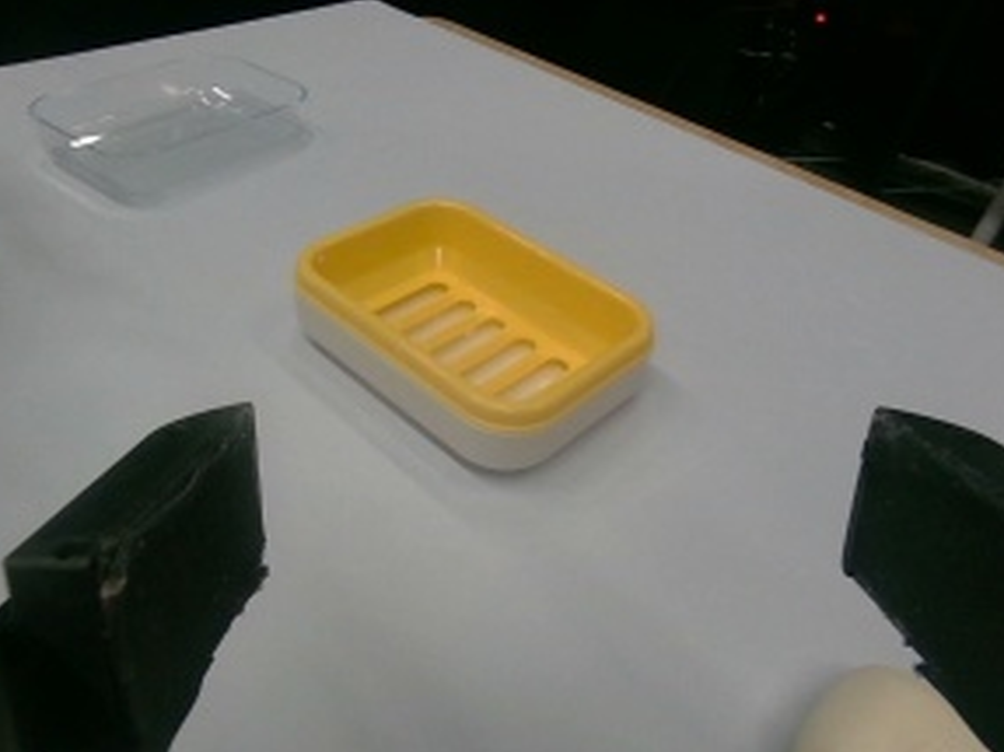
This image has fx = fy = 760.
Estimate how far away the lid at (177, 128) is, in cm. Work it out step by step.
True span ≈ 15.9 cm
Edges: (53, 161), (307, 95)
Span in pixels = √((307 − 53)² + (161 − 95)²) = 262 px
Depth = focal length × true span ÷ span in pixels = 760 × 15.9 ÷ 262 = 46.1 cm
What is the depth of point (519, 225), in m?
0.41
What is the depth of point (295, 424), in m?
0.29
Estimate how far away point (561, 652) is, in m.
0.23
